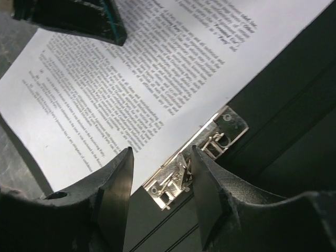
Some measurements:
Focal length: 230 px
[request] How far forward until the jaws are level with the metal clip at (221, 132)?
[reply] 26 millimeters.
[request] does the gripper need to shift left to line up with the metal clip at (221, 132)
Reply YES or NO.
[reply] NO.
